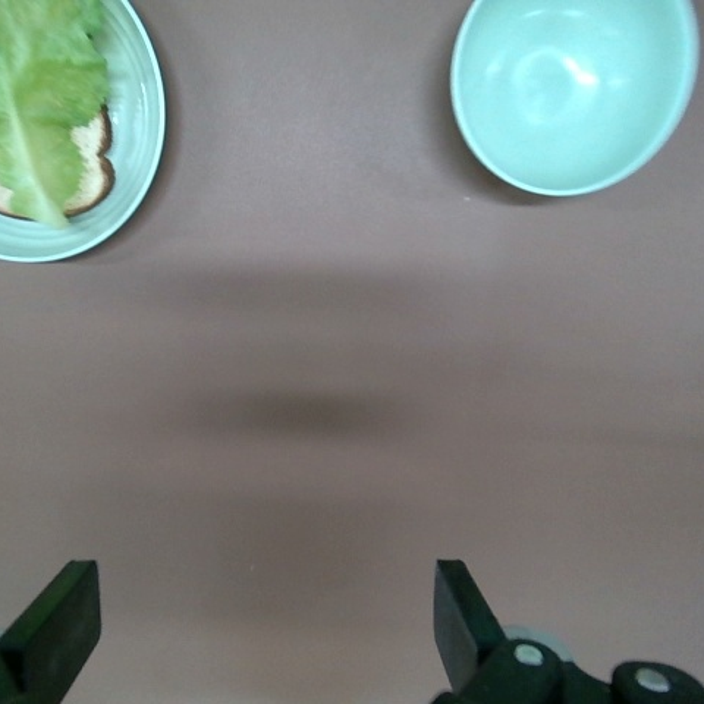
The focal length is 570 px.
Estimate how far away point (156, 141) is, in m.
0.372
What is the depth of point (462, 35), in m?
0.317
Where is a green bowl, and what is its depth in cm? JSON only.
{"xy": [574, 88], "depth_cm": 35.7}
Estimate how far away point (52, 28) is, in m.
0.340
